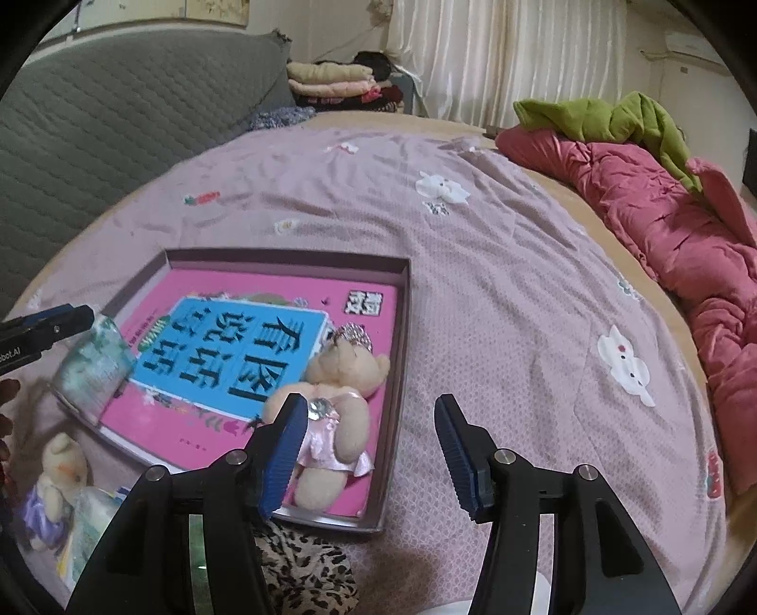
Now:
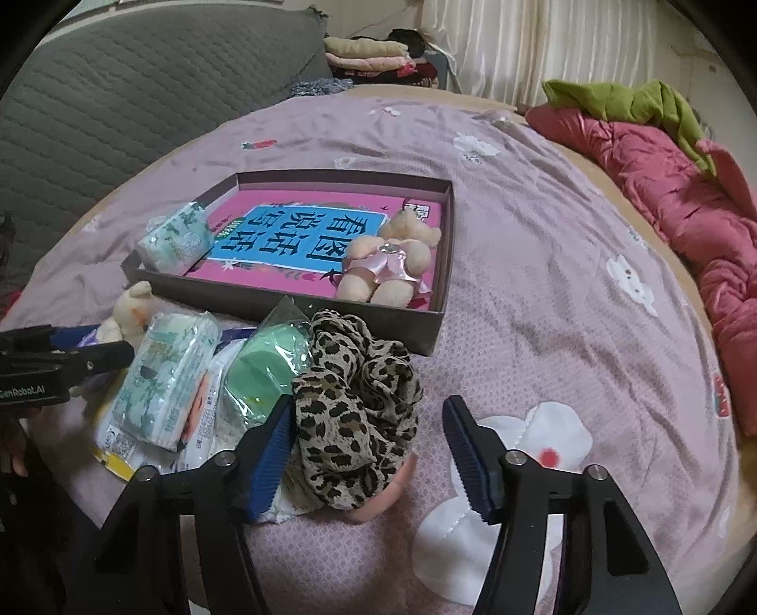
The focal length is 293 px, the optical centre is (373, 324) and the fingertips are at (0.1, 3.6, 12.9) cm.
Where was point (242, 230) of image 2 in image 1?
[165, 338]
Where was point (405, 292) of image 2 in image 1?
[335, 486]
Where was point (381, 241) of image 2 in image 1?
[309, 389]
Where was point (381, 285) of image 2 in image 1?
[306, 472]
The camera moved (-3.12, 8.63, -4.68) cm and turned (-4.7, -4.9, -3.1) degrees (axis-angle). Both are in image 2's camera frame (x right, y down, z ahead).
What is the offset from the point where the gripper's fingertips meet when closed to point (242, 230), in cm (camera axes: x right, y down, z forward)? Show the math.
In image 1: (165, 338)
Lens distortion: too large to triangulate
Depth ≈ 28.3 cm
Right of the camera ≈ -14.1 cm
Down from the camera ≈ -10.1 cm
From the fingertips = (right, down, depth) - fingertips = (-14.1, -10.1, 28.3) - (0.1, 3.6, 12.9) = (-14.2, -13.7, 15.4) cm
Between the fingers? no
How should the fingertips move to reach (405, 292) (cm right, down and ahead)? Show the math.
In image 1: (335, 486)
Lens distortion: too large to triangulate
Depth ≈ 18.0 cm
Right of the camera = (x - centre x) × depth / focal length = (405 - 373) × 18.0 / 293 = 2.0 cm
Down from the camera = (y - centre y) × depth / focal length = (292 - 324) × 18.0 / 293 = -2.0 cm
From the fingertips = (right, down, depth) - fingertips = (2.0, -2.0, 18.0) - (0.1, 3.6, 12.9) = (1.9, -5.6, 5.1) cm
Between the fingers? no
